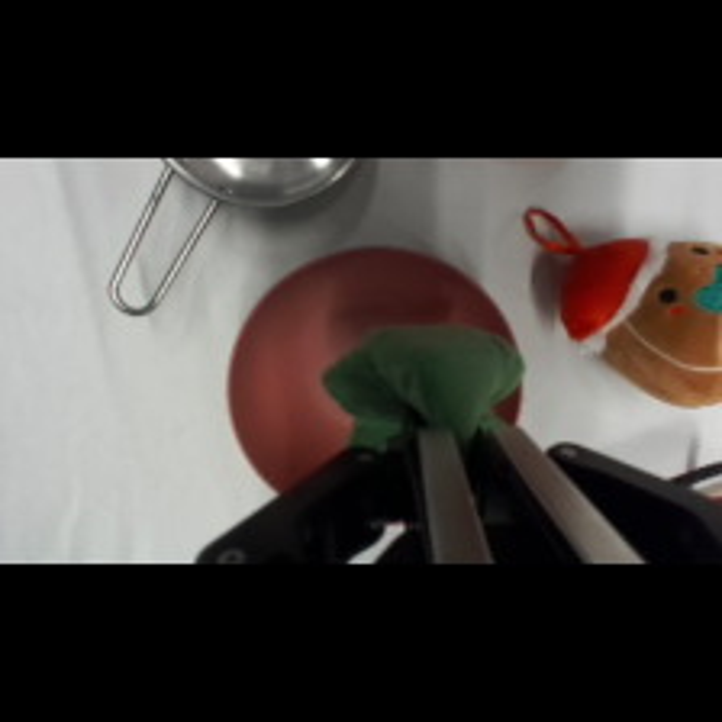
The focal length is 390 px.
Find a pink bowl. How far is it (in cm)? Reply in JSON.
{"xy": [298, 378], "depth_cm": 27.1}
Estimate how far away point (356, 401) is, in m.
0.15
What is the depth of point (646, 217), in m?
0.27
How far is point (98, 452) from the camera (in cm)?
29.7
